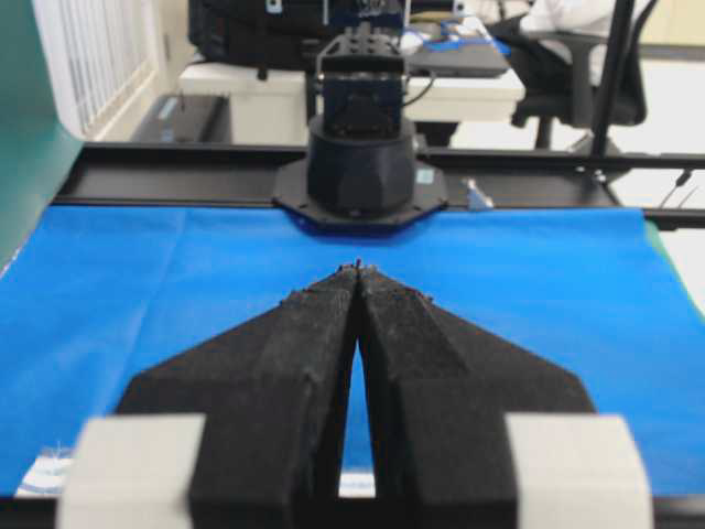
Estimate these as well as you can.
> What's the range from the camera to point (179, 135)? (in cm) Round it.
Approximately 126 centimeters.
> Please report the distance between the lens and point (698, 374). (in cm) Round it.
The depth is 55 centimeters.
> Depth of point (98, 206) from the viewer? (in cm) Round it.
It's roughly 80 centimeters from the lens.
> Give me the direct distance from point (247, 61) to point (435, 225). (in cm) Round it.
74 centimeters
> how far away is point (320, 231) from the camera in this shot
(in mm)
747 millimeters from the camera.
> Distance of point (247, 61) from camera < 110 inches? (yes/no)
yes
